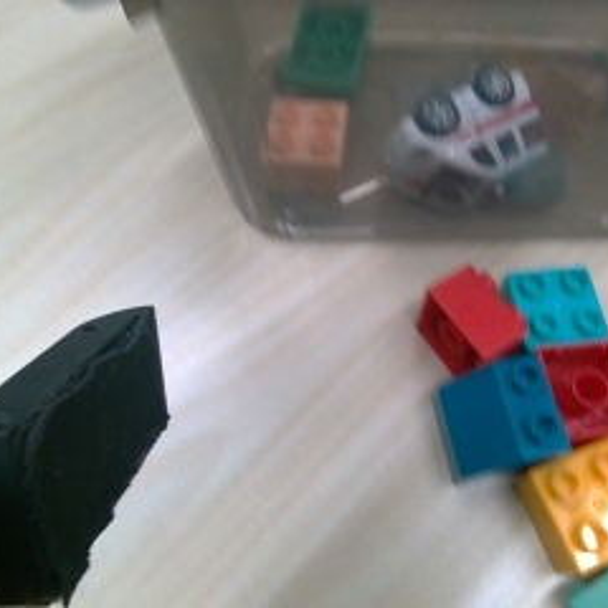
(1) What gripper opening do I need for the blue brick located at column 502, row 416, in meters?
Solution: Approximately 0.037 meters.
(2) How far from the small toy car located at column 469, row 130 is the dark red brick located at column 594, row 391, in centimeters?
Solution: My estimate is 9.6 centimeters.
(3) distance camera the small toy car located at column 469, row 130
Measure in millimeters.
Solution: It's roughly 164 millimeters from the lens.
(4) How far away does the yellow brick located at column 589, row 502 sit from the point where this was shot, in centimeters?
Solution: About 16.8 centimeters.
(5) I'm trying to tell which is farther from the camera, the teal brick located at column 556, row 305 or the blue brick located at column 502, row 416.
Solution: The teal brick is more distant.
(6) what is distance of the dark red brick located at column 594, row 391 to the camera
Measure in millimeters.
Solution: Roughly 186 millimeters.
